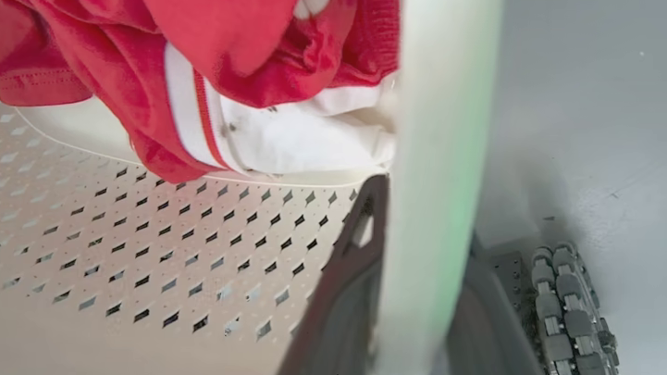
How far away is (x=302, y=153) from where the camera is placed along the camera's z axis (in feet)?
0.746

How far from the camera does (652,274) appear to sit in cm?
44.5

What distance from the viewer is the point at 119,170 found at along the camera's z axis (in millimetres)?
276

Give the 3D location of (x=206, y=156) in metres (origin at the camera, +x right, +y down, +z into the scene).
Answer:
(-0.062, -0.016, 0.238)

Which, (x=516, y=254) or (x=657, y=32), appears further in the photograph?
(x=516, y=254)

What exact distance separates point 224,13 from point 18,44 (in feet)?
0.546

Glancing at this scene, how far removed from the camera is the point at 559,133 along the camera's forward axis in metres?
0.427

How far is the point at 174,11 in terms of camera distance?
0.580 ft

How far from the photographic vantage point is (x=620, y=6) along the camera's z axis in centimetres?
36.1

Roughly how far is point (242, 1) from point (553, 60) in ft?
1.107

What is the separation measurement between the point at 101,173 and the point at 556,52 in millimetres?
376

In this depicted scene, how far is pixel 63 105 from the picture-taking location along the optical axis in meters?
0.284

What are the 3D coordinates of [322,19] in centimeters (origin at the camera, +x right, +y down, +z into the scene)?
(-0.5, -6.8, 18.5)

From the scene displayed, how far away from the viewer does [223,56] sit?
0.602 ft

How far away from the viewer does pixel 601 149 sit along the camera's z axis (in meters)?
0.415

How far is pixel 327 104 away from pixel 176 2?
75 millimetres

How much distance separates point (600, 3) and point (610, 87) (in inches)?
3.02

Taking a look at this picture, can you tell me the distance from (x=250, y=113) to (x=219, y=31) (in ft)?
0.155

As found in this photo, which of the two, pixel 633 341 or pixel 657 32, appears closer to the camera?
pixel 657 32

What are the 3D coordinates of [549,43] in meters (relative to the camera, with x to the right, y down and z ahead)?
(0.200, -0.135, 0.398)
